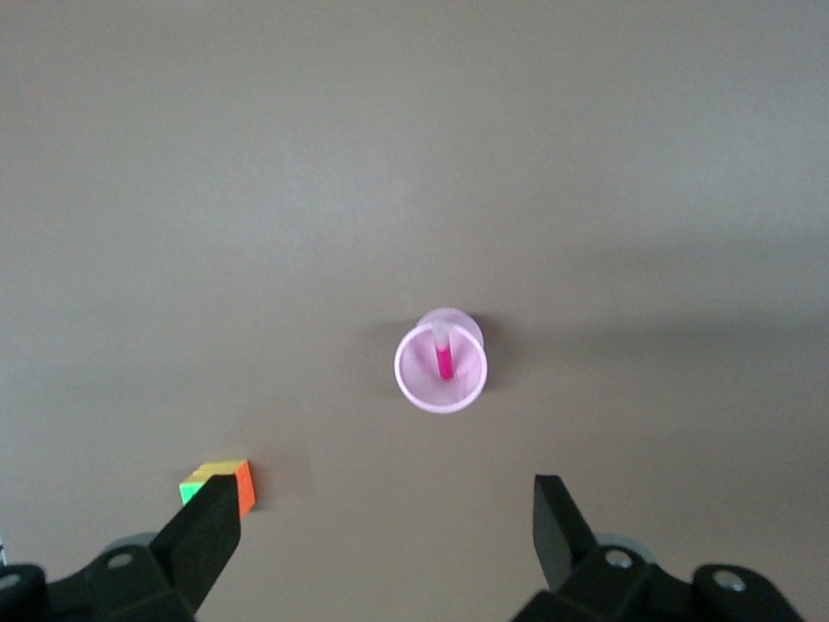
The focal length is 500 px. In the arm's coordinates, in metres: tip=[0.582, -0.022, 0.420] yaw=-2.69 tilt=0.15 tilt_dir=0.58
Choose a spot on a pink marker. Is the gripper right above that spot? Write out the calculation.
Pink marker: at (438, 327)
Where the gripper would land: (462, 333)
Error right in the picture: about -0.017 m
Error up in the picture: about 0.018 m
Picture right, in the arm's axes = (cos(yaw), sin(yaw)) = (cos(-2.69), sin(-2.69)) = (-0.900, -0.436)
Picture up, in the arm's axes = (-sin(yaw), cos(yaw)) = (0.436, -0.900)
Move = error right * picture right + error up * picture up = -0.017 * (-0.900, -0.436) + 0.018 * (0.436, -0.900) = (0.023, -0.009) m
Target = tip + move = (0.582, -0.022) + (0.023, -0.009) = (0.605, -0.031) m
Distance to move = sqrt(0.023^2 + (-0.009)^2) = 0.025 m
Lined up (within 0.02 m)? 0.025 >= 0.02, so no
